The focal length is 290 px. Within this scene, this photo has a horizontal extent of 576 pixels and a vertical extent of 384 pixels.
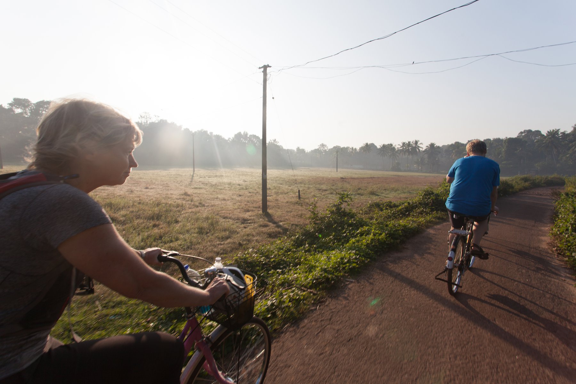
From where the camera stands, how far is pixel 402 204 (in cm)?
1162

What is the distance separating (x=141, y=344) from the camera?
4.56ft

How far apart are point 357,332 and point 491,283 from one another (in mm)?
2616

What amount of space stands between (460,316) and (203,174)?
133 feet

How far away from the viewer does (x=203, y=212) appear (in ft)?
41.4

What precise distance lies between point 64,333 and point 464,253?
17.3ft

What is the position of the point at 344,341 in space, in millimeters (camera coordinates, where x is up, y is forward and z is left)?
(-1537, 2988, -584)

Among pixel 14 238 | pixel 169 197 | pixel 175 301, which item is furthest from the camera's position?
pixel 169 197

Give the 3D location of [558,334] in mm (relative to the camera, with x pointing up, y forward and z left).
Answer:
(-1536, 3133, -2918)

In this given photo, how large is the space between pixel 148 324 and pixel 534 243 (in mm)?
8020

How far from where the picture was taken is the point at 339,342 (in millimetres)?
2975

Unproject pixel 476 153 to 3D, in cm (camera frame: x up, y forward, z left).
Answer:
(58, 435, -281)

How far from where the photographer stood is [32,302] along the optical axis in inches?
45.5

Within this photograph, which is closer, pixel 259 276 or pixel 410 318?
pixel 410 318

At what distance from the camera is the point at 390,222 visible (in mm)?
7738

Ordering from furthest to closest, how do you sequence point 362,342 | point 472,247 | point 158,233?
1. point 158,233
2. point 472,247
3. point 362,342

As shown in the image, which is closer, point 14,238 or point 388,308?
point 14,238

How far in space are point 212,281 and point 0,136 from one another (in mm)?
60187

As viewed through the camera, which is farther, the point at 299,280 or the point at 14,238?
the point at 299,280

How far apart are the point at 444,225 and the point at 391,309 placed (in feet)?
19.1

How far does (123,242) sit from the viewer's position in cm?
119

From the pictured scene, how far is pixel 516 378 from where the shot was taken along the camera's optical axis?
98.5 inches

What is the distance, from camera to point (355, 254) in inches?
208
